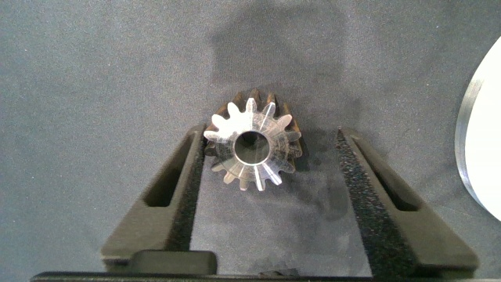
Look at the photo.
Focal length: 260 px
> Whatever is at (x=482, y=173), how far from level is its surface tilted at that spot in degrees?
0 degrees.
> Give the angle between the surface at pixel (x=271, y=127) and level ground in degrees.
13 degrees.
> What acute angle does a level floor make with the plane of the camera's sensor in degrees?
20 degrees.
